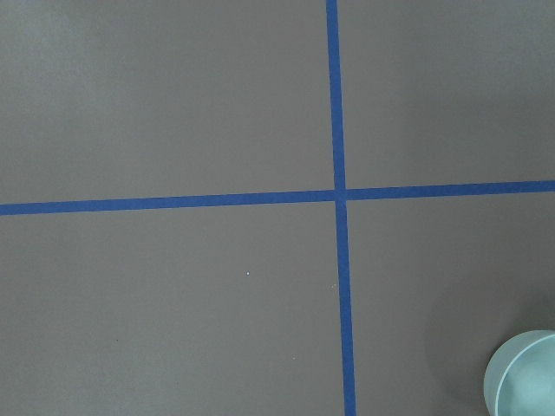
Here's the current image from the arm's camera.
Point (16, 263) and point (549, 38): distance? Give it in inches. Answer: The distance is about 20.9 inches.
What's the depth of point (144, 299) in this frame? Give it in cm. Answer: I'd estimate 37.2 centimeters.
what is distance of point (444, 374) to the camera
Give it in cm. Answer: I'd say 36.2 centimeters.
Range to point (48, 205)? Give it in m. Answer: It's 0.375 meters away.
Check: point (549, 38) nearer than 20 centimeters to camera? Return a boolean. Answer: false
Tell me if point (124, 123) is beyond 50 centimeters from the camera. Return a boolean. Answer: false
